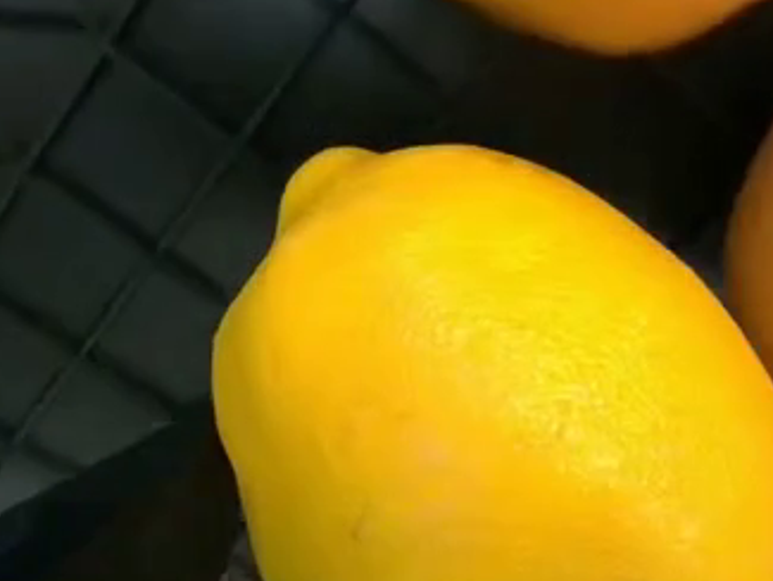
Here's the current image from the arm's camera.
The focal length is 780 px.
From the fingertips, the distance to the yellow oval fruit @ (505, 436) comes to 3.6cm.
